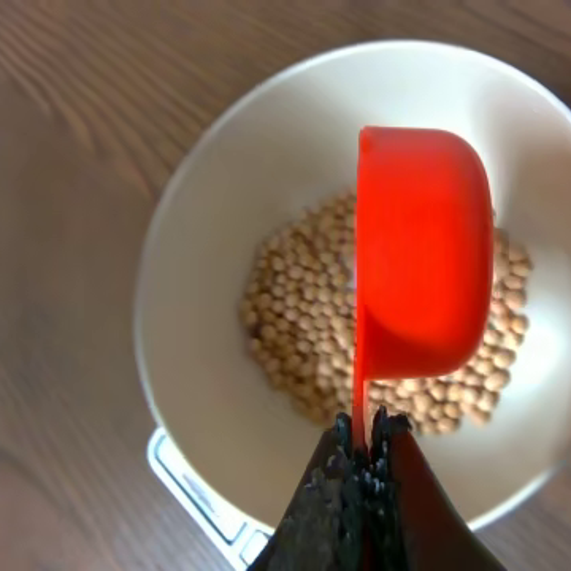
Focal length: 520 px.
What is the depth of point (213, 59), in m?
0.355
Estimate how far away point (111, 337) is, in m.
0.327
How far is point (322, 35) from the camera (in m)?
0.326
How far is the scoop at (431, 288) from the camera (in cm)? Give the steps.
True size ≈ 2.6 cm
Endpoints: (356, 287), (489, 290)
Size in pixels = √((489 − 356)² + (290 − 287)²) = 133 px
Distance = focal length × true size / size in pixels = 520 × 2.6 / 133 = 10.2 cm
